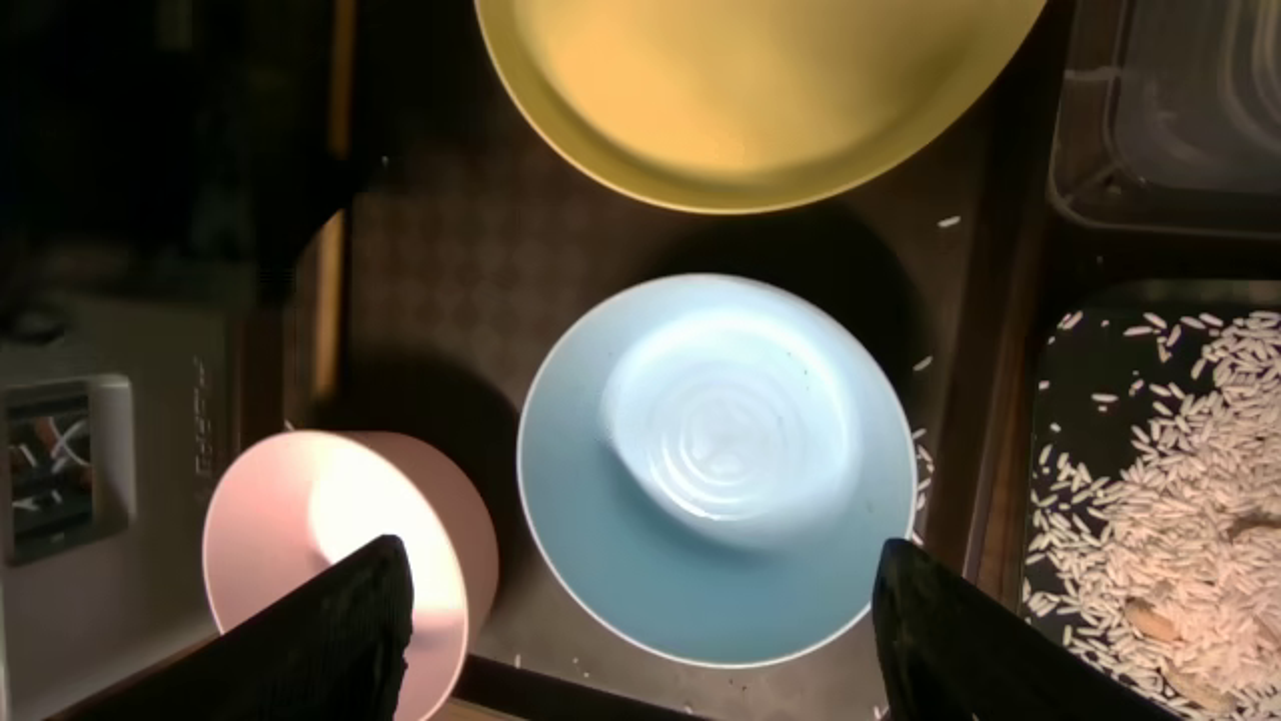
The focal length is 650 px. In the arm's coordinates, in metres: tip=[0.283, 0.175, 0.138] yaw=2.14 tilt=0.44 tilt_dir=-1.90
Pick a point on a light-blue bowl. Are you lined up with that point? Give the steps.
Light-blue bowl: pixel (717, 459)
Spot straight below the gripper: (750, 422)
Error right in the image ≈ -0.011 m
Error up in the image ≈ -0.014 m
Image right, in the arm's axes = (cos(yaw), sin(yaw)) = (cos(2.14), sin(2.14)) = (-0.539, 0.842)
Image up, in the arm's axes = (-sin(yaw), cos(yaw)) = (-0.842, -0.539)
Move = error right × image right + error up × image up = -0.011 × (-0.539, 0.842) + (-0.014) × (-0.842, -0.539) = (0.018, -0.002) m
New position = tip + move = (0.283, 0.175) + (0.018, -0.002) = (0.301, 0.173) m
Distance to move = √(0.018² + (-0.002)²) = 0.018 m
Lined up (within 0.02 m)? 0.018 < 0.02, so yes
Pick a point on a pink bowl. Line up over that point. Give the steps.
Pink bowl: pixel (317, 491)
Spot straight below the gripper: (750, 422)
Error right in the image ≈ -0.190 m
Error up in the image ≈ -0.042 m
Image right, in the arm's axes = (cos(yaw), sin(yaw)) = (cos(2.14), sin(2.14)) = (-0.539, 0.842)
Image up, in the arm's axes = (-sin(yaw), cos(yaw)) = (-0.842, -0.539)
Move = error right × image right + error up × image up = -0.190 × (-0.539, 0.842) + (-0.042) × (-0.842, -0.539) = (0.138, -0.137) m
New position = tip + move = (0.283, 0.175) + (0.138, -0.137) = (0.421, 0.038) m
Distance to move = √(0.138² + (-0.137)²) = 0.194 m
Lined up before the move (within 0.02 m)? 0.194 ≥ 0.02, so no
